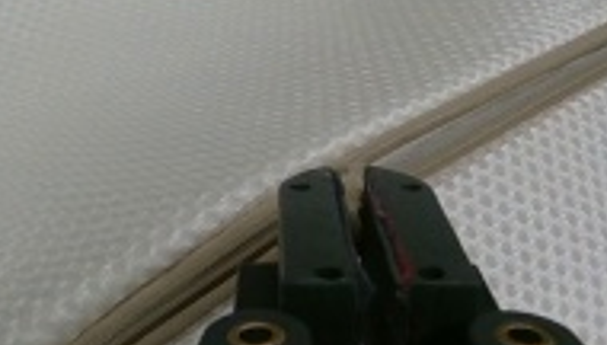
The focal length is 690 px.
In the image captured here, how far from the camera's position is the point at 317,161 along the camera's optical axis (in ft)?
0.51

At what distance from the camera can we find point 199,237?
131 mm

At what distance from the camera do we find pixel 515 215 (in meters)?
0.17

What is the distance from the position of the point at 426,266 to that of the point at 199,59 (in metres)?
0.14

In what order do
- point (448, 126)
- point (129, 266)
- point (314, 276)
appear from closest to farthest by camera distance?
point (314, 276), point (129, 266), point (448, 126)

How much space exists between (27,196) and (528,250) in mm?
121

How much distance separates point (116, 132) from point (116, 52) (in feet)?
0.12

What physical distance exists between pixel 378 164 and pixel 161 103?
0.07 m

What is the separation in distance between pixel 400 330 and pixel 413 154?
0.309 feet

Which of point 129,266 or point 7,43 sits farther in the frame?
point 7,43

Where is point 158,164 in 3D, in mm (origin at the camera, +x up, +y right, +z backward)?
(2, -36, -169)

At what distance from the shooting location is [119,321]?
113 mm

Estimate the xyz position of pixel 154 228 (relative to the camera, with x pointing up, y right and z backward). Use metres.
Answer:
(-0.011, -0.029, -0.134)

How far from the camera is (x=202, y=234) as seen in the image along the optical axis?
0.13 m

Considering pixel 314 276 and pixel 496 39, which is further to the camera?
pixel 496 39

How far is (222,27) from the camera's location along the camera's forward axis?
0.735 ft

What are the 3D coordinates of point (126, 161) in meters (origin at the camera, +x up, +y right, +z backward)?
(0.003, -0.045, -0.172)

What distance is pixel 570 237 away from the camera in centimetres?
17.1

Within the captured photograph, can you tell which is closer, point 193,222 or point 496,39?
point 193,222

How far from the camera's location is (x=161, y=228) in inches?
5.24

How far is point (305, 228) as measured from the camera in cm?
9.1

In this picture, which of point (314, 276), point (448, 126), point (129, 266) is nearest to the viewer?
point (314, 276)

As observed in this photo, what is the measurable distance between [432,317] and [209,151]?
10.1cm
